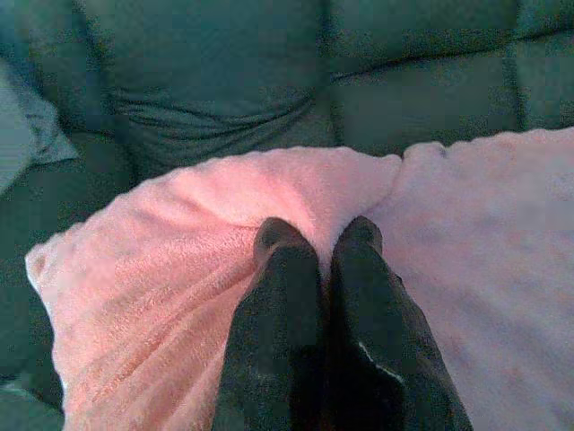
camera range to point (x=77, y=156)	27.8 inches
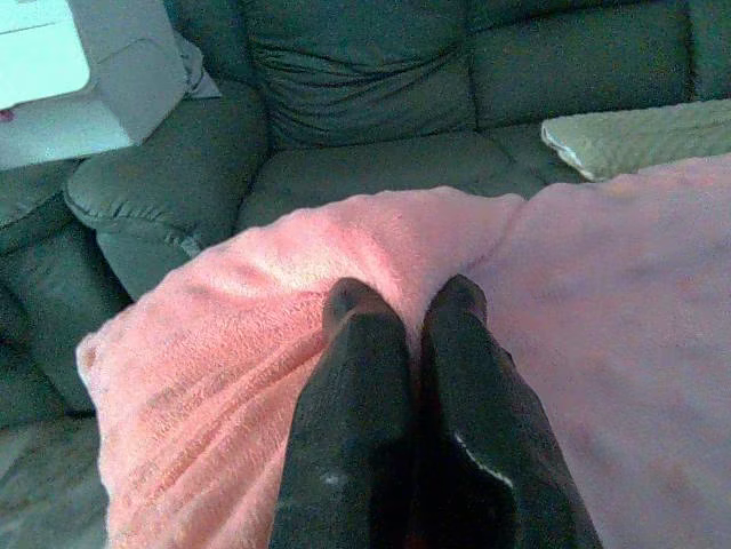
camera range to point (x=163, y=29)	34.3 inches
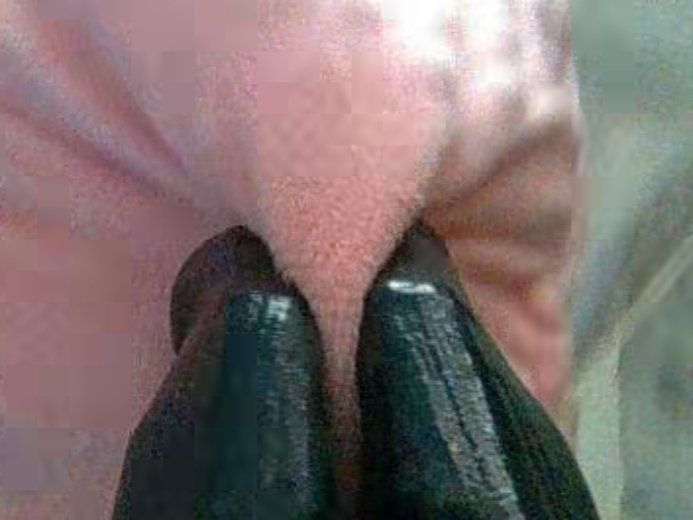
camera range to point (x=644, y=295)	21.7 inches
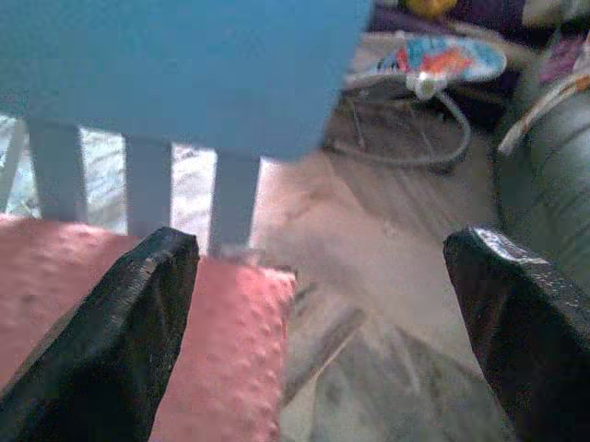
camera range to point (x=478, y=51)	47.6 inches
